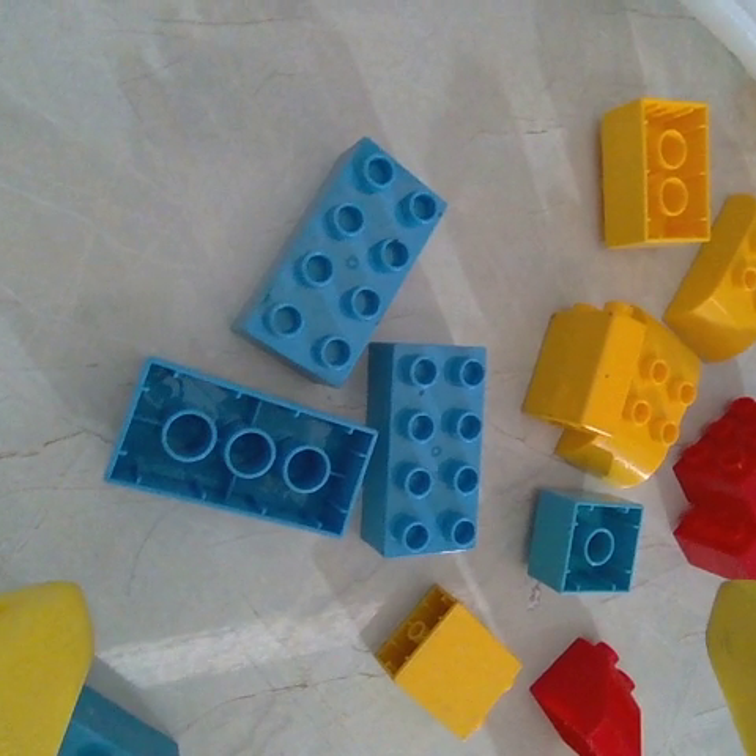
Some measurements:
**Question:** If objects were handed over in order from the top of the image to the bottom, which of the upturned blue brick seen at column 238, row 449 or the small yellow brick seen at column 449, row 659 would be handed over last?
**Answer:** the small yellow brick

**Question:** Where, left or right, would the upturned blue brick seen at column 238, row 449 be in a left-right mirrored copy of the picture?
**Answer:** right

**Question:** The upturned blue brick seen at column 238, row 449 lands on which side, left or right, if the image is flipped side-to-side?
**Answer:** right

